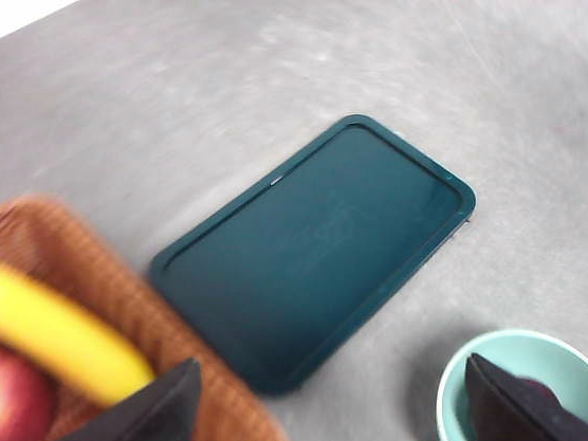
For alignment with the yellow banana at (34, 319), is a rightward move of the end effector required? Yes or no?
No.
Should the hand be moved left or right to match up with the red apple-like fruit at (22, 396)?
Left.
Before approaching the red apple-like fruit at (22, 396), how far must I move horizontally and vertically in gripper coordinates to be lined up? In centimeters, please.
Left: 19 centimeters / down: 11 centimeters.
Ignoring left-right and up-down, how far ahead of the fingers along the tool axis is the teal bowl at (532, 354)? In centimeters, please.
20 centimeters.
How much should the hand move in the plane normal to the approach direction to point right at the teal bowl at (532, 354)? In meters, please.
Right: 0.14 meters / down: 0.12 meters.
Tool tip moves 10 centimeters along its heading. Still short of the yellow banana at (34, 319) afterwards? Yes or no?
Yes.
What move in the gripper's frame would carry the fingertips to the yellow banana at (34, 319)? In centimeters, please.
Left: 20 centimeters / down: 8 centimeters / forward: 18 centimeters.
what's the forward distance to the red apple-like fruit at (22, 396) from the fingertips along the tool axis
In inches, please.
5 inches.
